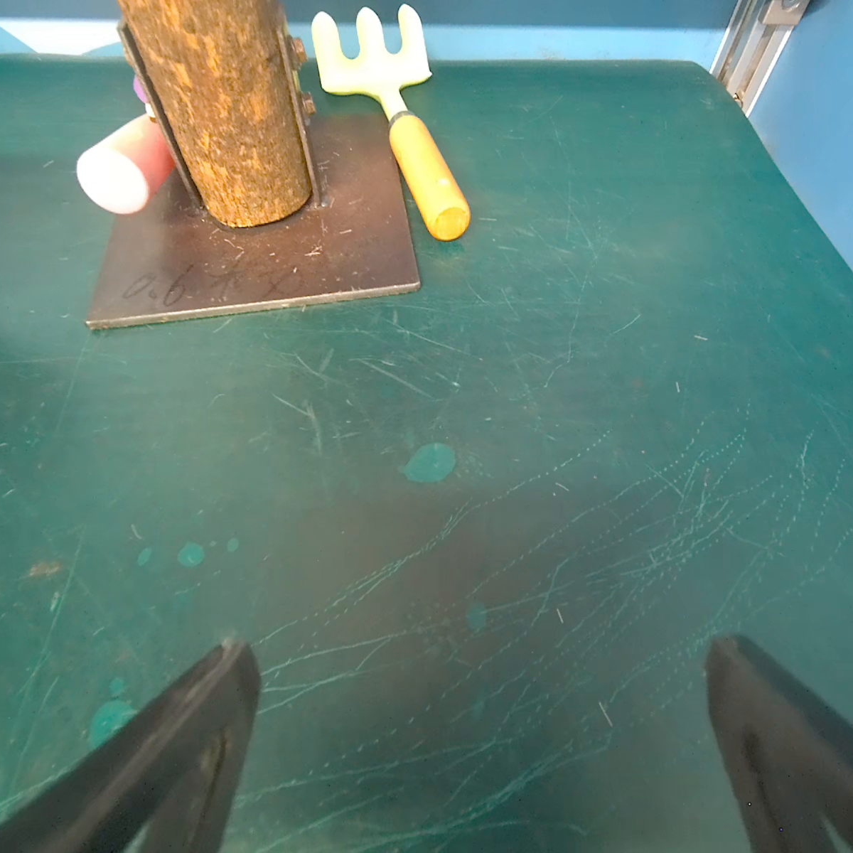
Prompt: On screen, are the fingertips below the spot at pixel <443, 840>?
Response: No.

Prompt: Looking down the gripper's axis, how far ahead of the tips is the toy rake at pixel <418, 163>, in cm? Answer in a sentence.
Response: For the fingertips to be even with the toy rake at pixel <418, 163>, the arm must advance 23.4 centimeters.

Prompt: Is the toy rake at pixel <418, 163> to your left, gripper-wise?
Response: yes

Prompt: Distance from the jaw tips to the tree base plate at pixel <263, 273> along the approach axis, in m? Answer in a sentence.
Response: Measured along the approach axis, the fingertips are short of the tree base plate at pixel <263, 273> by 0.174 meters.

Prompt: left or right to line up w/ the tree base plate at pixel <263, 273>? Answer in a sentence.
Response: Relative to my fingers, the tree base plate at pixel <263, 273> is on my left.

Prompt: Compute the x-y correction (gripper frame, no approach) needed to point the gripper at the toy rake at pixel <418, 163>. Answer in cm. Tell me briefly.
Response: The gripper should go 3.2 centimeters left and 8.4 centimeters up.

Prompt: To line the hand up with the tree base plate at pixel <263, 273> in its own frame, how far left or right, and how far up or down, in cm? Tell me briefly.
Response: You'd move 10.3 centimeters left and 4.0 centimeters up.

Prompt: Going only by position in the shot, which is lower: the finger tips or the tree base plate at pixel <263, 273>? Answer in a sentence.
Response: The finger tips are lower in the shot.

